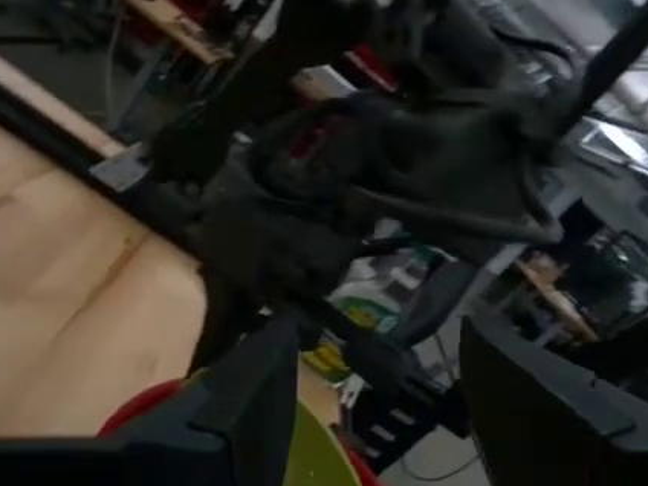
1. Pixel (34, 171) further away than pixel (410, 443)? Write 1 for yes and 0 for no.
0
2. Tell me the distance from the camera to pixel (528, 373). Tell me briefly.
7.6cm, roughly.
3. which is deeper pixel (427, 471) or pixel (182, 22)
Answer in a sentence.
I think pixel (182, 22).
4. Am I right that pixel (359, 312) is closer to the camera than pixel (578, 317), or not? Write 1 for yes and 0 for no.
1
